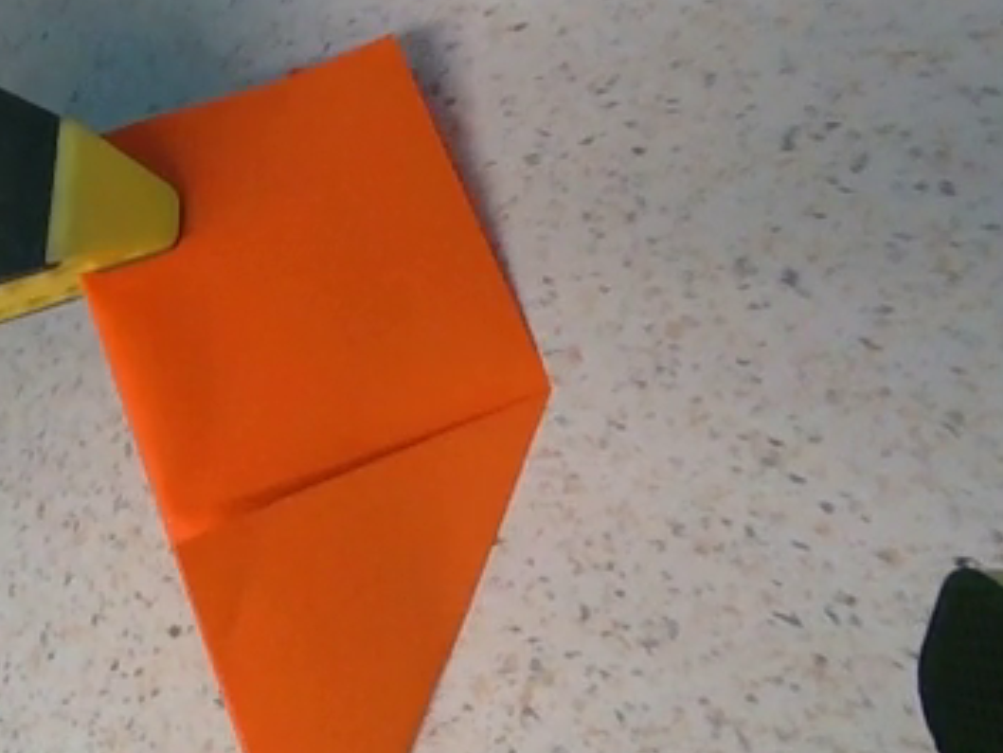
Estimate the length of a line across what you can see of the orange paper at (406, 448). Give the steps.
Real span ≈ 9.3 cm
Edge pixels: (166, 530), (542, 402)
Span in pixels = sqrt((542 - 166)^2 + (530 - 402)^2) = 397 px
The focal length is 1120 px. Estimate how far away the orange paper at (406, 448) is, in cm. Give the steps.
Distance from the camera = focal length * real span / span in pixels = 1120 * 9.3 / 397 = 26.2 cm
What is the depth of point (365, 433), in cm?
26.5
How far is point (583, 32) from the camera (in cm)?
28.5
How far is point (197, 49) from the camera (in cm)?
36.9
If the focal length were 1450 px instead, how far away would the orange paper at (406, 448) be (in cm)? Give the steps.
Distance from the camera = focal length * real span / span in pixels = 1450 * 9.3 / 397 = 34.0 cm
